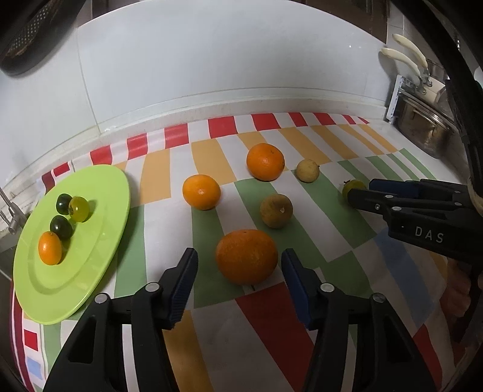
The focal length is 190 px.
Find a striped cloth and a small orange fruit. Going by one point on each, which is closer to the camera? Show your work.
Striped cloth: pixel (237, 338), depth: about 9.8 cm
Small orange fruit: pixel (202, 192), depth: about 15.6 cm
Depths: 9.8 < 15.6
Answer: striped cloth
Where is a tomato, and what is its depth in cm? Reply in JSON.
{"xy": [79, 211], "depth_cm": 14.4}
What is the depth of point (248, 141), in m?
0.258
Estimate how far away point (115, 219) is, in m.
0.144
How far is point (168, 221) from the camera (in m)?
0.163
